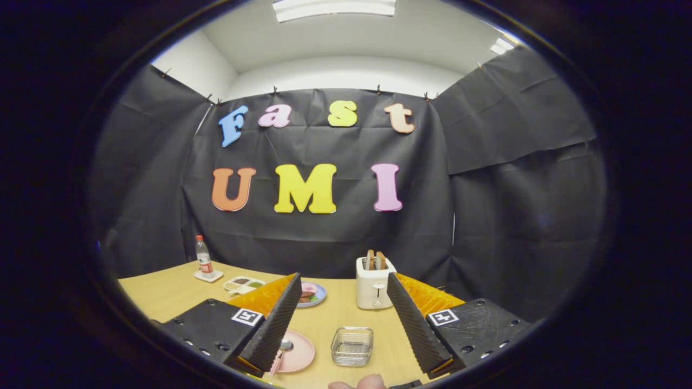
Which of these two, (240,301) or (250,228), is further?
(250,228)

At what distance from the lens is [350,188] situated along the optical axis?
83.8 centimetres

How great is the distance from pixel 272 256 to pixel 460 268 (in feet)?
3.26

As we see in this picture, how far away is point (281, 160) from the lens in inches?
32.40

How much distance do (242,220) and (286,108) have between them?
29.84 inches

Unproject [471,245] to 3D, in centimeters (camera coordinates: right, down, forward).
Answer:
(59.7, 26.6, 67.9)

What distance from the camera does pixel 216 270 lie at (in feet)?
1.83

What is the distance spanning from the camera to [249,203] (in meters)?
0.80

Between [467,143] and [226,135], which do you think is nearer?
[467,143]

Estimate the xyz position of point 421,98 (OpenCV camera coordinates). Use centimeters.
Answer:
(45.7, -74.8, 88.1)

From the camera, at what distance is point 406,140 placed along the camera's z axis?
0.86 meters

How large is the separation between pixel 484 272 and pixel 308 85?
62.05 inches

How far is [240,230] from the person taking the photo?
0.78m

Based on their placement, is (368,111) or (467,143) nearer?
(467,143)

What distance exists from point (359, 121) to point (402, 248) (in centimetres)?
80.7

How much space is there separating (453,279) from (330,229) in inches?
29.98

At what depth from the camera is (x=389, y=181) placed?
0.85 metres

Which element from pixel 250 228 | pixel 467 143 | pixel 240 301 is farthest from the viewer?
pixel 250 228

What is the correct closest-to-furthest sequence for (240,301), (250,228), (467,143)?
(240,301)
(467,143)
(250,228)

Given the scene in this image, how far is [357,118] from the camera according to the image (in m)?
0.86

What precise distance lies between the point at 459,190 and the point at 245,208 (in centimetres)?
113.2

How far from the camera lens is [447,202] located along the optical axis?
32.62 inches

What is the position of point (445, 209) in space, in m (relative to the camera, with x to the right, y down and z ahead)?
(0.502, 0.071, 0.826)
